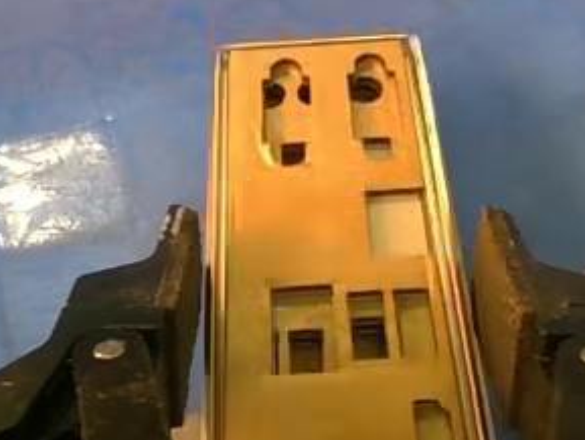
Which is at less depth: pixel (561,234) or the top plate seen at (339,333)? Answer in a sentence.
Of the top plate seen at (339,333) and pixel (561,234), the one nearer the lens is the top plate seen at (339,333).
Which is at less depth: pixel (401,53) or pixel (571,35)? Answer in a sentence.
Of pixel (571,35) and pixel (401,53), the one nearer the lens is pixel (401,53).
Which is at less depth: pixel (231,217) or pixel (41,67)? Answer in a sentence.
Of pixel (41,67) and pixel (231,217), the one nearer the lens is pixel (231,217).
Which is at less depth: pixel (533,47) or pixel (272,45)? Answer in a sentence.
Of pixel (272,45) and pixel (533,47), the one nearer the lens is pixel (272,45).
For the log: distance between the top plate seen at (339,333) and pixel (571,35)? Answer in a sentence.
The distance of the top plate seen at (339,333) from pixel (571,35) is about 12.9 cm.
